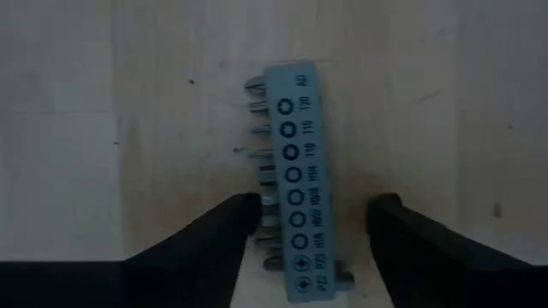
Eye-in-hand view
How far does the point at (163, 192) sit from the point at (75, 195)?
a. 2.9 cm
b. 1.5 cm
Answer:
a.
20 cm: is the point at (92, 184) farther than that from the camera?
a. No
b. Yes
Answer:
a.
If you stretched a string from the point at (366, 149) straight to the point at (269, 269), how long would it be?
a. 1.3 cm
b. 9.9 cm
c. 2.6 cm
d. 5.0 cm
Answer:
d.
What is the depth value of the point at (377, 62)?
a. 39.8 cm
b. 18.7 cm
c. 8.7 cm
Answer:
c.
